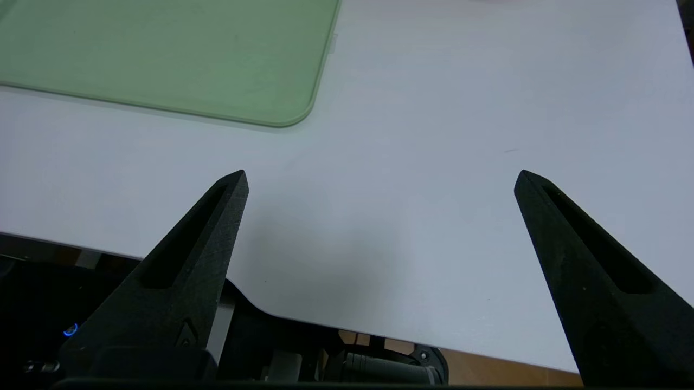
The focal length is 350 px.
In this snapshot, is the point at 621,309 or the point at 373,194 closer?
the point at 621,309

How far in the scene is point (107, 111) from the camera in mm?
350

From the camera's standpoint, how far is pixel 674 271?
29.9cm

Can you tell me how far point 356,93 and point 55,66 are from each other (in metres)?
0.320

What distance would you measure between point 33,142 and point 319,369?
0.342m

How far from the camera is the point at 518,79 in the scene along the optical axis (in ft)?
1.236

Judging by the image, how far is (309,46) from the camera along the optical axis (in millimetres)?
386

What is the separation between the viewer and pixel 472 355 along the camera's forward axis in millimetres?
272

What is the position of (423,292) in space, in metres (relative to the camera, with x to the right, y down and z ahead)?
(0.060, 0.078, 0.289)

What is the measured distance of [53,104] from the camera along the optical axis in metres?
0.352

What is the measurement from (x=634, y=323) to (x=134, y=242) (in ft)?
1.101

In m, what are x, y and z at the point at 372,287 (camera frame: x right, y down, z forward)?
(0.018, 0.075, 0.290)

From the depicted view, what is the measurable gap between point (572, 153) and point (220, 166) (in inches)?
13.40

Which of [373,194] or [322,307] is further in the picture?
[373,194]

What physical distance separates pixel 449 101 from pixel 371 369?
10.42 inches

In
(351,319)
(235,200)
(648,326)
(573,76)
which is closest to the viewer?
(648,326)

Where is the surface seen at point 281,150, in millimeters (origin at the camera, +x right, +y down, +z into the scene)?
(-66, -45, 338)

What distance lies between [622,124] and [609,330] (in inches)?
14.89

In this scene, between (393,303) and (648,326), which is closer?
(648,326)

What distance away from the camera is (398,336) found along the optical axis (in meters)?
0.276

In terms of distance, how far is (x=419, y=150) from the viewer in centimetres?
34.0

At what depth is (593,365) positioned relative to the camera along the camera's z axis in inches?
3.01

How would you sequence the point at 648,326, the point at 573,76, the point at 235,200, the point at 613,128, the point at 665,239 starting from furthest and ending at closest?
the point at 573,76 → the point at 613,128 → the point at 665,239 → the point at 235,200 → the point at 648,326
